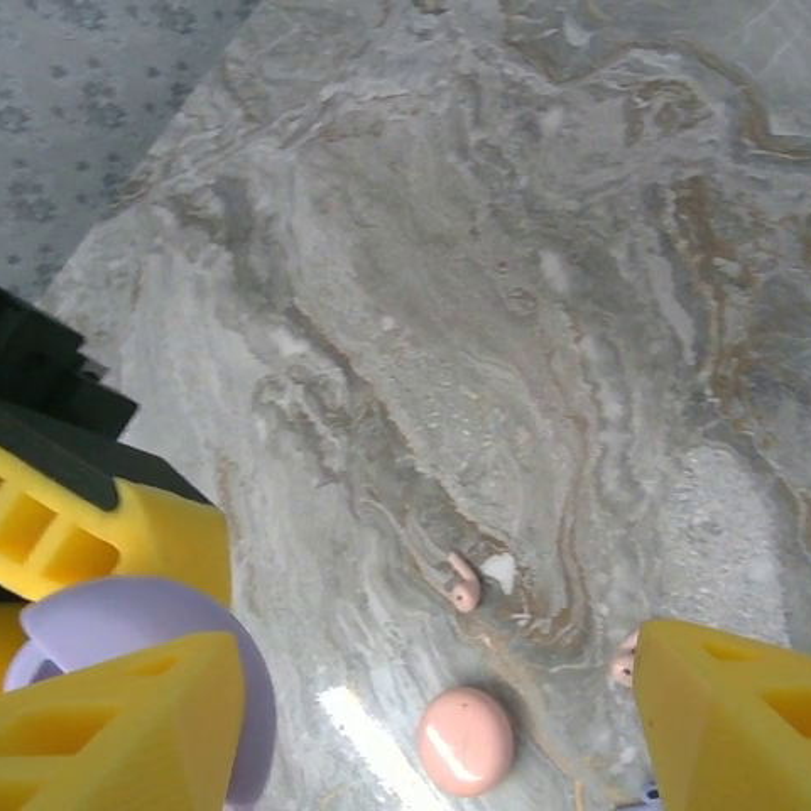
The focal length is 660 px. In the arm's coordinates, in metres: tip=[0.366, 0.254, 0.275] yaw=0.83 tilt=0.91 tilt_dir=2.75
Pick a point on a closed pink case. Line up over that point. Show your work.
Closed pink case: pixel (467, 740)
Where the gripper would land: (654, 666)
Error right in the image ~ -0.089 m
Error up in the image ~ -0.033 m
Image right, in the arm's axes = (cos(yaw), sin(yaw)) = (cos(0.83), sin(0.83)) = (0.675, 0.738)
Image up, in the arm's axes = (-sin(yaw), cos(yaw)) = (-0.738, 0.675)
Move = error right * image right + error up * image up = -0.089 * (0.675, 0.738) + (-0.033) * (-0.738, 0.675) = (-0.036, -0.088) m
New position = tip + move = (0.366, 0.254) + (-0.036, -0.088) = (0.330, 0.166) m
Distance to move = sqrt((-0.036)**2 + (-0.088)**2) = 0.095 m
Already lined up (within 0.02 m)? 0.095 >= 0.02, so no
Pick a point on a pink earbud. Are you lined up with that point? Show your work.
Pink earbud: pixel (463, 585)
Where the gripper would land: (654, 666)
Error right in the image ~ -0.092 m
Error up in the image ~ 0.042 m
Image right, in the arm's axes = (cos(yaw), sin(yaw)) = (cos(0.83), sin(0.83)) = (0.675, 0.738)
Image up, in the arm's axes = (-sin(yaw), cos(yaw)) = (-0.738, 0.675)
Move = error right * image right + error up * image up = -0.092 * (0.675, 0.738) + 0.042 * (-0.738, 0.675) = (-0.093, -0.040) m
New position = tip + move = (0.366, 0.254) + (-0.093, -0.040) = (0.273, 0.214) m
Distance to move = sqrt((-0.093)**2 + (-0.040)**2) = 0.101 m
Lined up (within 0.02 m)? 0.101 >= 0.02, so no
